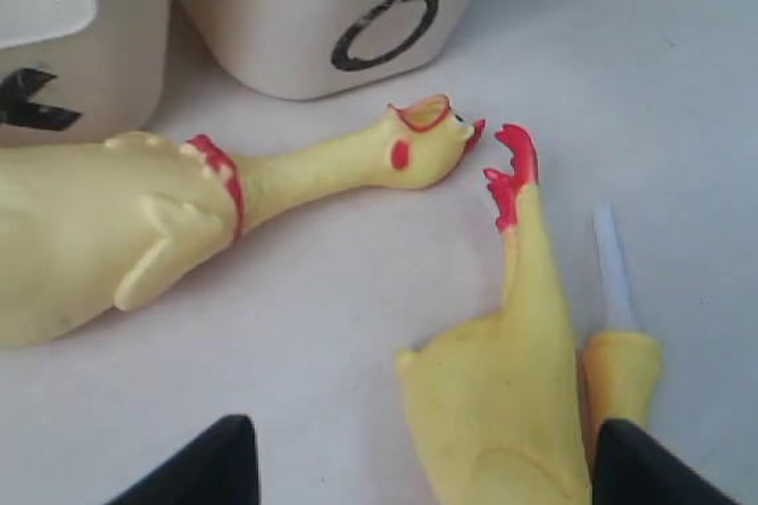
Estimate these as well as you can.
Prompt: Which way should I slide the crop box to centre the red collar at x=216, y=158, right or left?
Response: left

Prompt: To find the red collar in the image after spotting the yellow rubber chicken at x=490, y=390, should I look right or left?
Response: left

